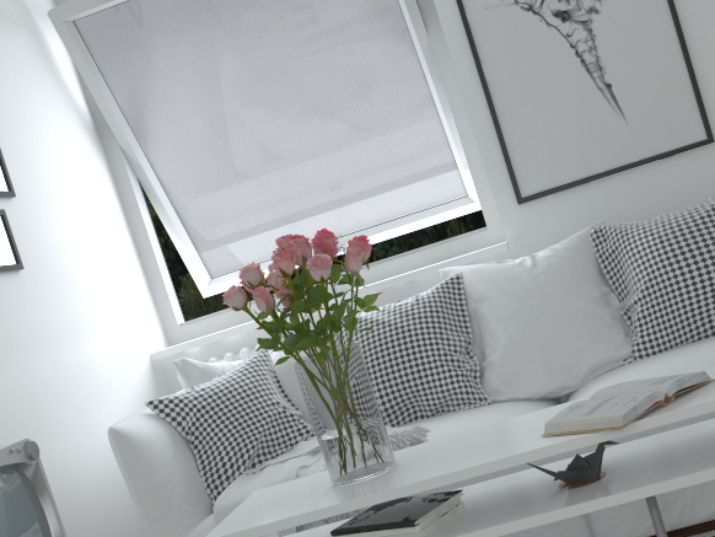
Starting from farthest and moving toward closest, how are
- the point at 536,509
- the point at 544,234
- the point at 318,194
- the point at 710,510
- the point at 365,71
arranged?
1. the point at 318,194
2. the point at 365,71
3. the point at 544,234
4. the point at 710,510
5. the point at 536,509

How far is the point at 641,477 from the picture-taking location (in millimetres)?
2292

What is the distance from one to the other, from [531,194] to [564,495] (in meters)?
1.80

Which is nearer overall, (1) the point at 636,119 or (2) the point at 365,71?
(1) the point at 636,119

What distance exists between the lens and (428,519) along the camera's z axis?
242cm

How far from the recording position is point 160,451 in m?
3.28

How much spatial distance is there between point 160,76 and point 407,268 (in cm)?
120

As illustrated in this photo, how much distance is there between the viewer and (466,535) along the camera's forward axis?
2.29m

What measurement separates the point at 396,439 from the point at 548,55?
1.59 m

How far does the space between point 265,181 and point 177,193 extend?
1.22 ft

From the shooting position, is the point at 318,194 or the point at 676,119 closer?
the point at 676,119

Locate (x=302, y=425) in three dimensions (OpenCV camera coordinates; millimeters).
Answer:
(-178, 514, 3544)

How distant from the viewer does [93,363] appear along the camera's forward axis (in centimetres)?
373

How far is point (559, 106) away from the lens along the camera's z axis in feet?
12.9

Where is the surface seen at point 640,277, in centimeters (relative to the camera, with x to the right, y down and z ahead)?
(89, 3, 340)

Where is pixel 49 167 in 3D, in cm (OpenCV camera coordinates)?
(-107, -35, 389)

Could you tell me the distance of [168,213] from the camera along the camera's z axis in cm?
456

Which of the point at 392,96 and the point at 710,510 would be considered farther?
the point at 392,96

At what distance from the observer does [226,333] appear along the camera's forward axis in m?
4.14

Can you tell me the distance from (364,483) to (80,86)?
99.0 inches

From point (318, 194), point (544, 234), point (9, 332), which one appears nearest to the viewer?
point (9, 332)

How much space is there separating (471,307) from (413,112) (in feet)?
3.42

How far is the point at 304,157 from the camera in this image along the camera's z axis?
14.6 feet
